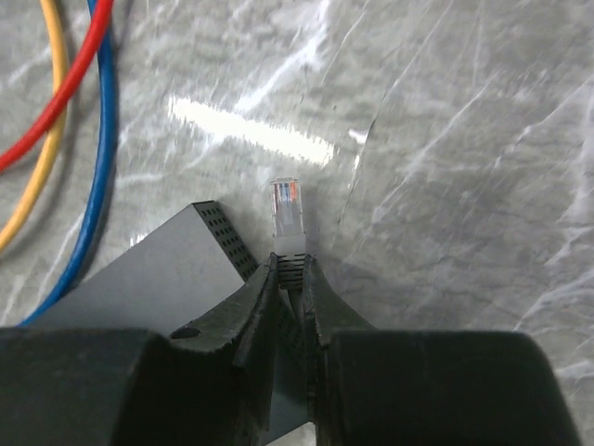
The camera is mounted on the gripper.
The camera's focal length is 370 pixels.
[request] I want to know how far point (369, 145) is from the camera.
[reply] ~15.7 centimeters.
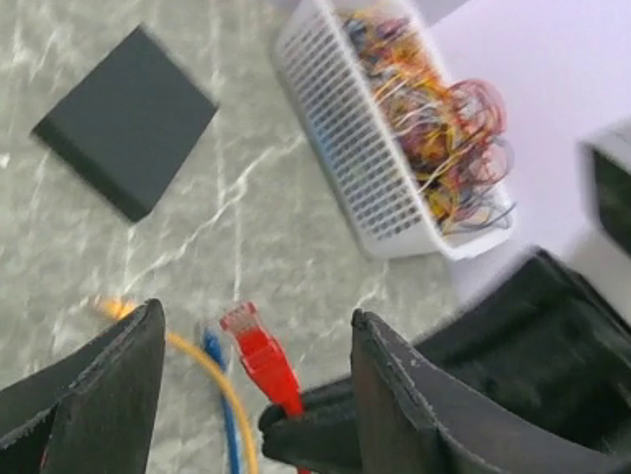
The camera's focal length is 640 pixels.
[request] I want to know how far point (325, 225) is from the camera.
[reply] ~68.5 centimeters.
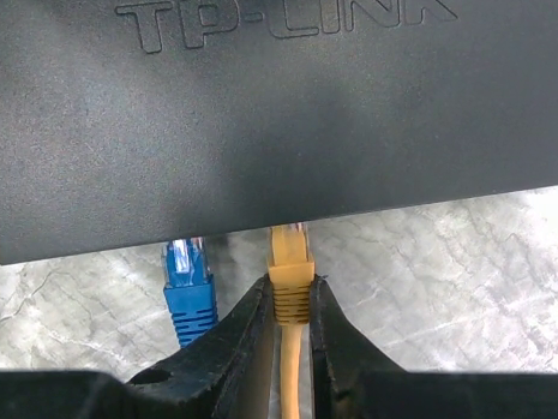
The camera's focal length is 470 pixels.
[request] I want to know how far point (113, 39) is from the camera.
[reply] ~10.7 centimeters.
